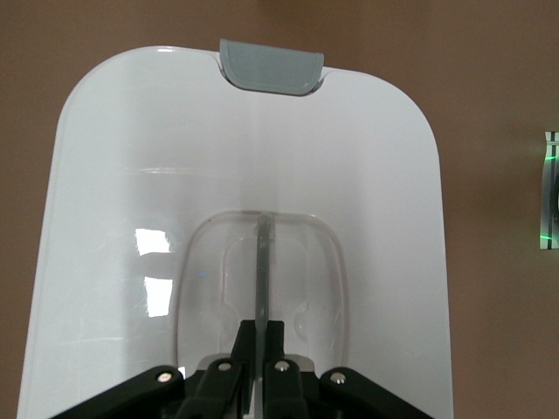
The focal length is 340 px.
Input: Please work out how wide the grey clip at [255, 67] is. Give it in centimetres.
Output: My estimate is 3 centimetres.
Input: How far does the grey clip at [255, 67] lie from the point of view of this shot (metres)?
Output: It's about 0.20 metres away.
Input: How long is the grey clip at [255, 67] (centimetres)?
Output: It's about 6 centimetres long.
